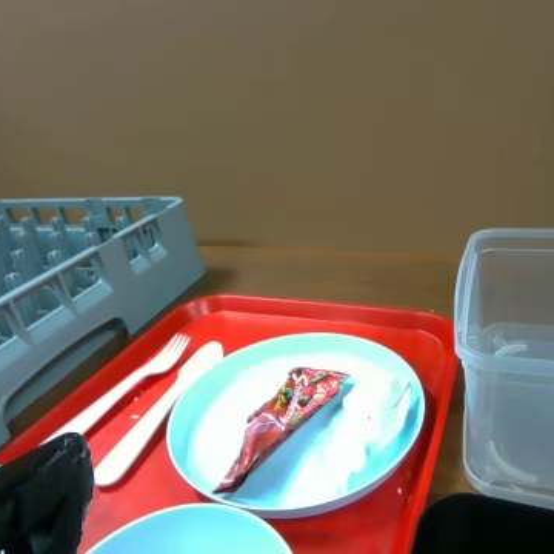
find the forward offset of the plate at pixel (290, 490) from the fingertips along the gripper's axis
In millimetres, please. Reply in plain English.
157 mm more.
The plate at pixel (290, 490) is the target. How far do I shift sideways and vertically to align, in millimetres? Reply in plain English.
Slide 27 mm left and 181 mm down.
